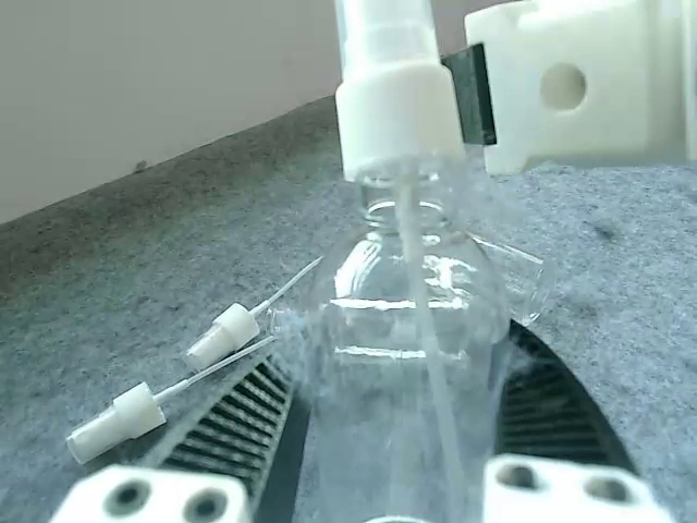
Input: Along the viewing direction, how far away is the bottle at pixel (x=403, y=327)? Reply in plain English.
Output: Its depth is about 0.091 metres.
Input: Along the viewing direction, how far away is pixel (x=570, y=55)? Reply in plain English.
Output: Its depth is about 0.103 metres.
Input: Along the viewing direction, how far away is pixel (x=570, y=51)? Reply in plain English.
Output: Its depth is about 0.103 metres.
Input: Along the viewing direction, how far away is pixel (x=627, y=275)? Reply in plain English.
Output: Its depth is about 0.316 metres.
Input: Along the viewing direction, how far away is pixel (x=294, y=203)? Reply in plain English.
Output: Its depth is about 0.412 metres.
